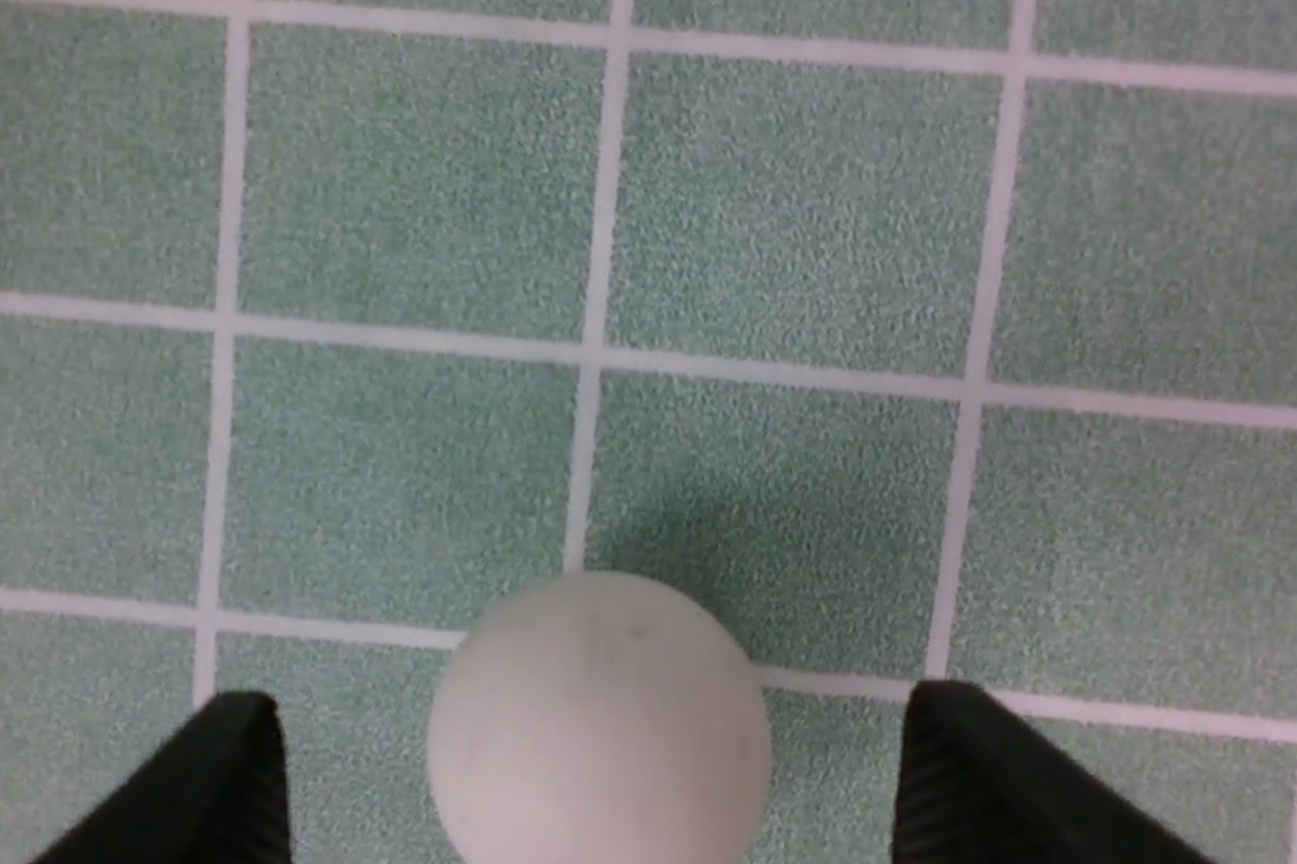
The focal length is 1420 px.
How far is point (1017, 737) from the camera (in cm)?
10.1
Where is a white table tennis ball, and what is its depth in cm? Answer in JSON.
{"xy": [595, 745], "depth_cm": 15.1}
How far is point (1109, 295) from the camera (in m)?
0.18
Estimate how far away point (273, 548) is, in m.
0.19
